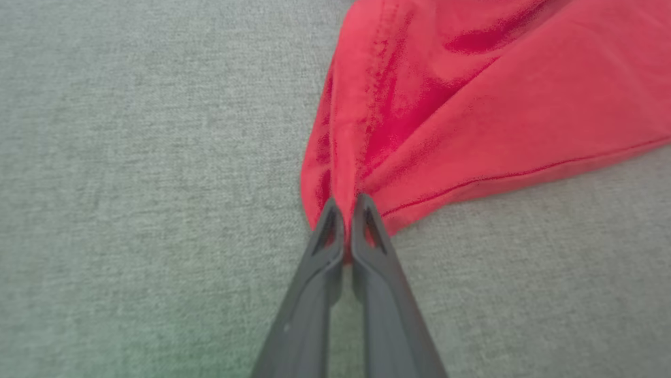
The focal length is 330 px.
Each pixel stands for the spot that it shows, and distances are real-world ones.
How far is pixel (x=464, y=325) located from pixel (x=491, y=315)?
9 mm
How far is pixel (x=133, y=69) located from pixel (x=101, y=63)?
15 mm
How far is pixel (x=103, y=217) located from pixel (x=669, y=59)?
247 mm
From where this photo was taken, how far away is pixel (x=669, y=59)?
149 mm
Checking: how far is pixel (x=491, y=315) from my camera right now?
90 mm
